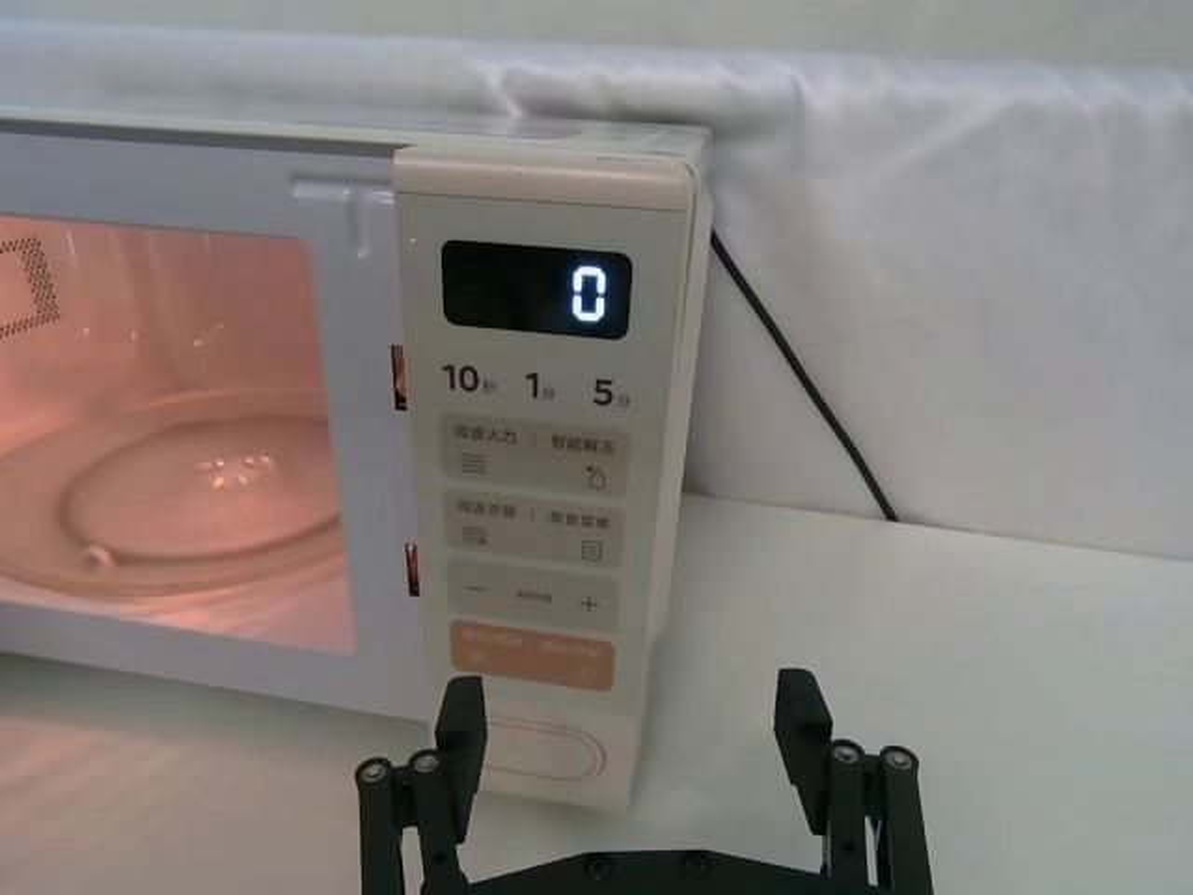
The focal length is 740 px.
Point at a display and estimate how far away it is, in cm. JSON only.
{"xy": [498, 288], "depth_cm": 20.8}
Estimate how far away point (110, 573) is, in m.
0.340
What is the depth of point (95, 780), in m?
0.311
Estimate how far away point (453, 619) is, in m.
0.266
